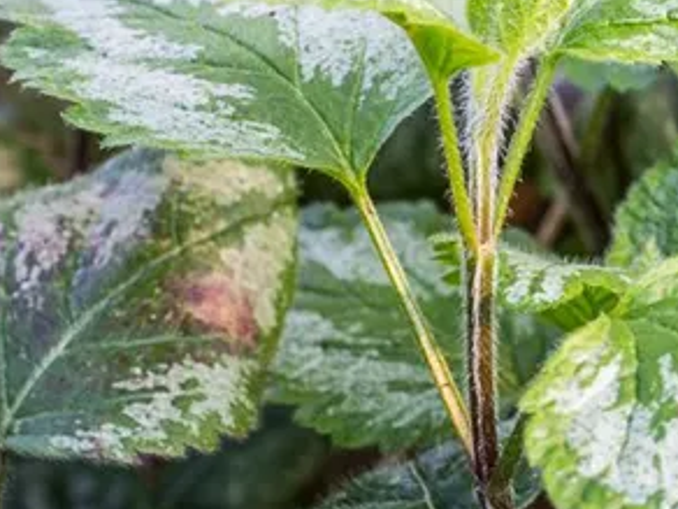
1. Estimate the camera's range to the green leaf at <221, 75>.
0.245 m
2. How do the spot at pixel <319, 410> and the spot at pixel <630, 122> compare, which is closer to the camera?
the spot at pixel <319, 410>
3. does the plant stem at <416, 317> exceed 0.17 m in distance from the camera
yes
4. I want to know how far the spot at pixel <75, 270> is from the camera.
0.263 m
